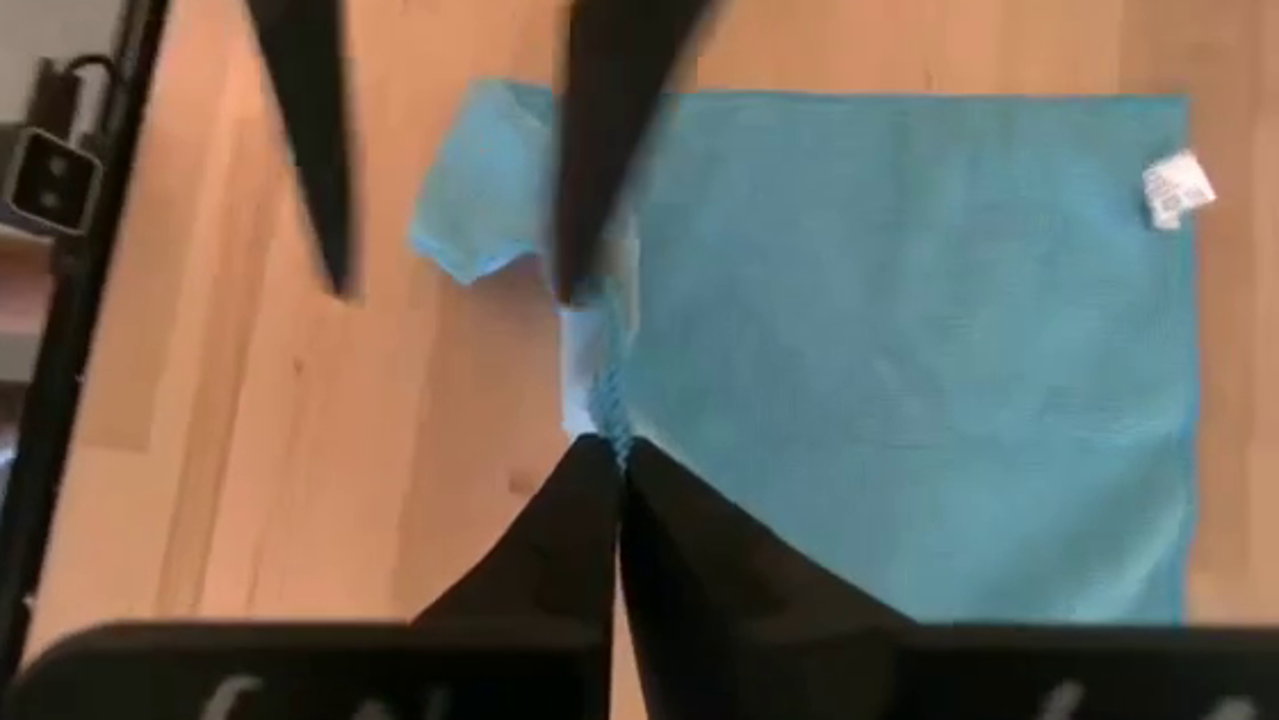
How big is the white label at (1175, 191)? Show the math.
Real span ≈ 2.4 cm
Opposite edges: (1160, 160), (1186, 213)
Apparent span = √((1186 - 1160)² + (213 - 160)²) = 59 px
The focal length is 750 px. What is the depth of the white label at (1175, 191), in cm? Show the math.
Distance = focal length × real span / apparent span = 750 × 2.4 / 59 = 30.5 cm
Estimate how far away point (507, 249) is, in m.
0.344
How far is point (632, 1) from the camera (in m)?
0.115
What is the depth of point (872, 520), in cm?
30.3
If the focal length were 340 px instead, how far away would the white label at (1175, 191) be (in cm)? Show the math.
Distance = focal length × real span / apparent span = 340 × 2.4 / 59 = 13.8 cm
